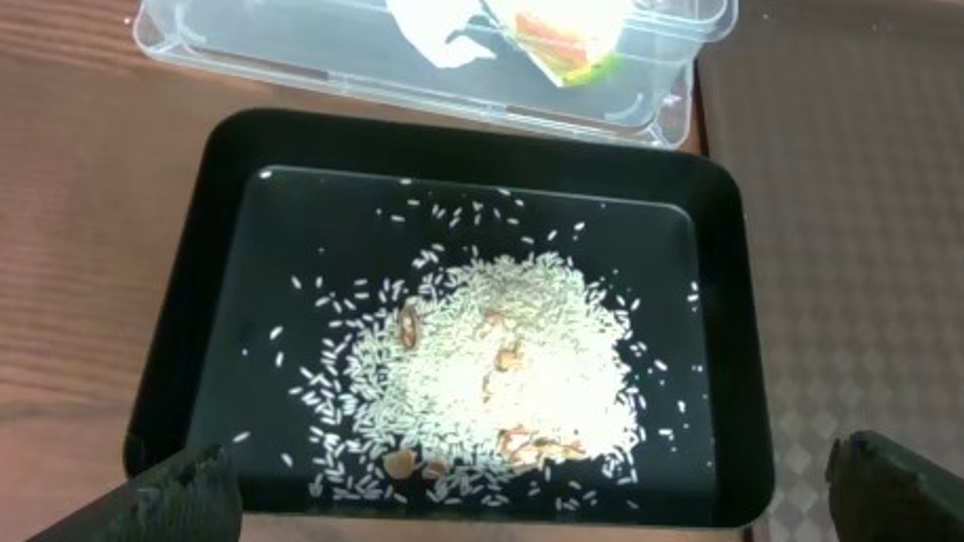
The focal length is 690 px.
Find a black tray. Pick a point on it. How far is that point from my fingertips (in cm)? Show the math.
Where the fingertips would meet: at (521, 473), depth ~ 9.5 cm
Black tray: at (304, 176), depth ~ 36.8 cm
Forward = object depth - fingertip depth = 36.8 - 9.5 = 27.3 cm
Right of the fingertips ~ -11.9 cm
Down from the fingertips ~ -6.3 cm
Distance = sqrt(forward**2 + right**2 + down**2) = sqrt(27.3**2 + (-11.9)**2 + (-6.3)**2) = 30.4 cm
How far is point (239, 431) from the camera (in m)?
0.31
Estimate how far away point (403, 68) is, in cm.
39.0
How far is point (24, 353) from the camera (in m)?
0.31
